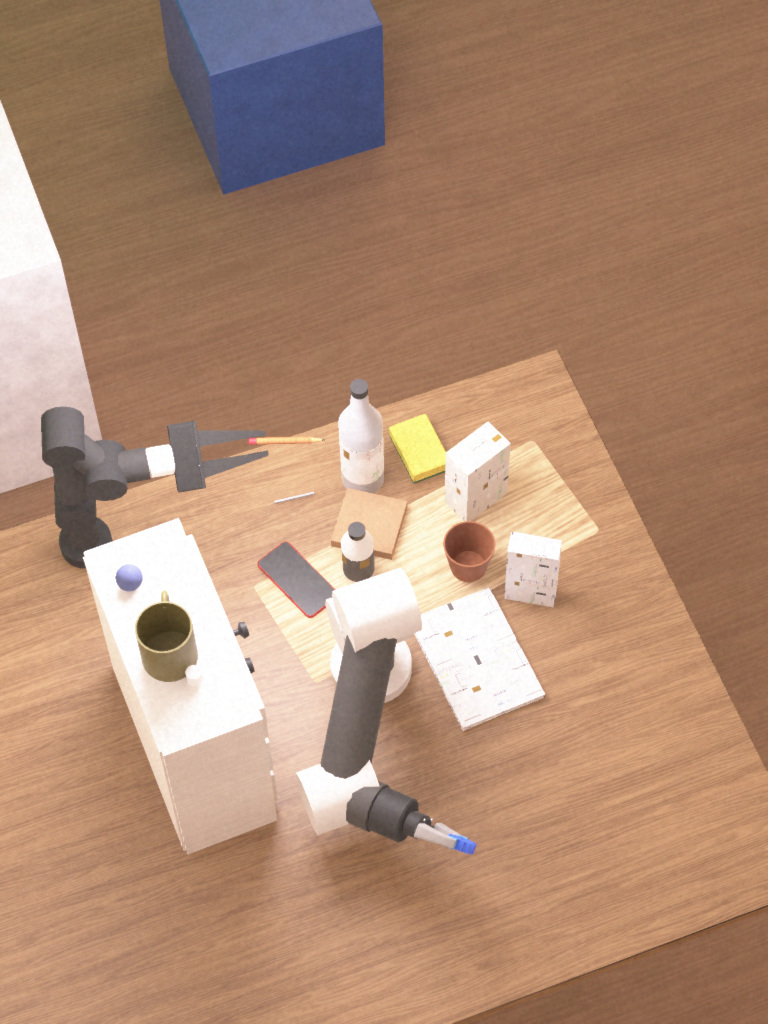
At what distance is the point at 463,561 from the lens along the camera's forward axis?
4.004m

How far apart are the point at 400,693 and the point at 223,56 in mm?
1878

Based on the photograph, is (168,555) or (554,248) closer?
(168,555)

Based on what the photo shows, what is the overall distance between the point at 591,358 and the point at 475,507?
4.356 ft

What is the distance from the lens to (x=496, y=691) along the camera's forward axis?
3.870 meters

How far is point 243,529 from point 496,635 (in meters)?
0.491

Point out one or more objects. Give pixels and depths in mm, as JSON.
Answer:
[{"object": "pen", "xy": [283, 440], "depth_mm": 3793}]

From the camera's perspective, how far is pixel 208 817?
11.989ft

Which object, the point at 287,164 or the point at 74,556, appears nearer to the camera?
the point at 74,556

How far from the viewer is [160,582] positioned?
11.620 ft

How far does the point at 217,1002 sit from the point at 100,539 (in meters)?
0.850

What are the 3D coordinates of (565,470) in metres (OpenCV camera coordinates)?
(0.324, -0.074, 4.097)

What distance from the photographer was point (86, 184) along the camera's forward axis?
552.8 cm

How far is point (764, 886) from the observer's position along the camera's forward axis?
3708 millimetres

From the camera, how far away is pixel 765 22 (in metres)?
5.749

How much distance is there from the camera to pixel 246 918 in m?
3.693

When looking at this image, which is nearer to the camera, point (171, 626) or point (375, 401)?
point (171, 626)

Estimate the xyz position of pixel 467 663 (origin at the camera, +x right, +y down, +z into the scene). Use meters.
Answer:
(0.142, 0.257, 3.897)
